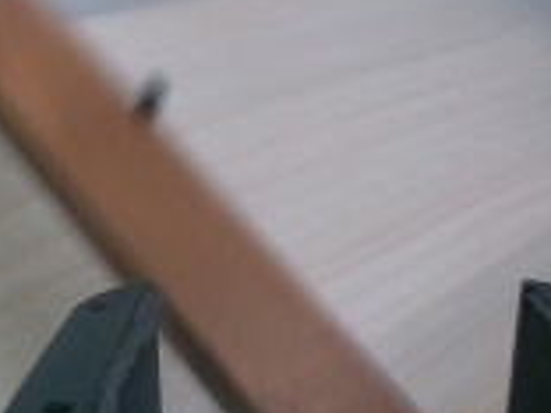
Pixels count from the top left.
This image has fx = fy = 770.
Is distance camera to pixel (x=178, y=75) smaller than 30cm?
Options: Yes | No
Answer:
Yes
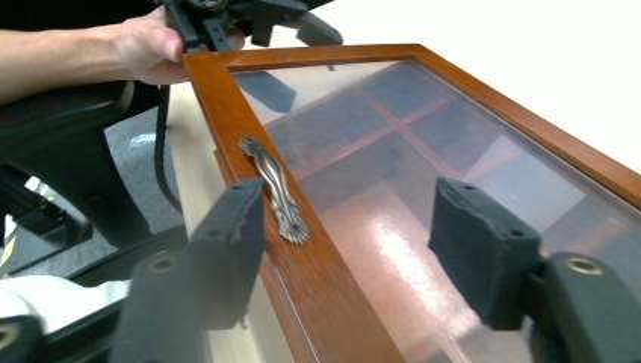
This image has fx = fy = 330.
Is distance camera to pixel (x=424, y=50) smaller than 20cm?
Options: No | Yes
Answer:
No
